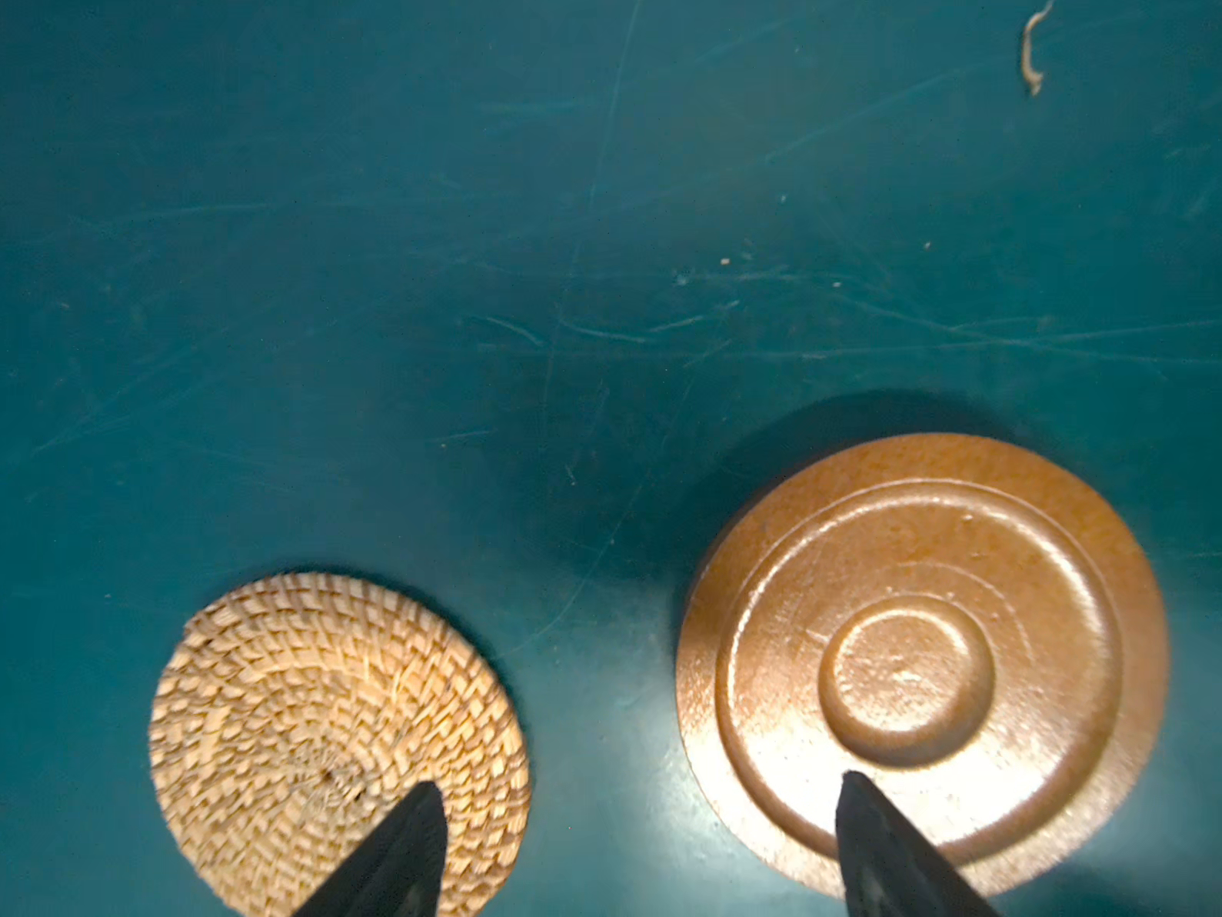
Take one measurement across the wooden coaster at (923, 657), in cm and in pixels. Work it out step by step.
True size: about 10.9 cm
Opposite edges: (677, 666), (1167, 663)
Apparent size = sqrt((1167 - 677)^2 + (666 - 663)^2) = 490 px
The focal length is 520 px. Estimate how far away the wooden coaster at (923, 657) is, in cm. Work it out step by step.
Depth = focal length * true size / apparent size = 520 * 10.9 / 490 = 11.6 cm
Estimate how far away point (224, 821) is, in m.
0.147
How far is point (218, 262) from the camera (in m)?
0.126
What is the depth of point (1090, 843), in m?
0.134
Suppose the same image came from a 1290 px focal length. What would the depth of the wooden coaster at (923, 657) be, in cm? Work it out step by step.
Depth = focal length * true size / apparent size = 1290 * 10.9 / 490 = 28.7 cm
